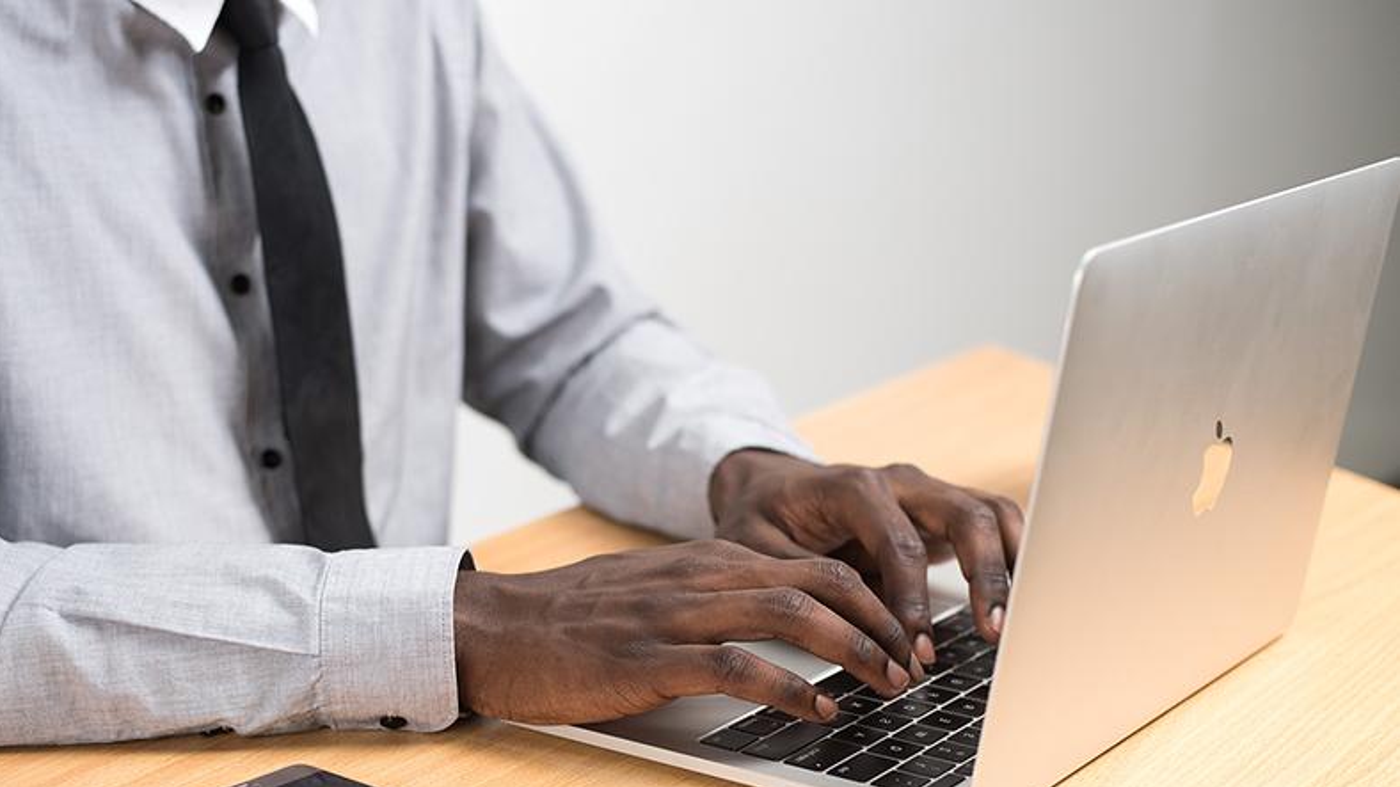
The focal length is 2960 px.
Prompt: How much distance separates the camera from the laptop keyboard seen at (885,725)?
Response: 114.1 cm

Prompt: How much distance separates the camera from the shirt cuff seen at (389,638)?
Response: 116.0 cm

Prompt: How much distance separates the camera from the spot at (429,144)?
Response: 149.8 cm

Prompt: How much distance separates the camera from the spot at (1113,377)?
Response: 102.0 cm

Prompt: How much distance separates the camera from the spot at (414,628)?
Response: 116.3 cm

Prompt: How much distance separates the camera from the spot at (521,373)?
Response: 155.7 cm

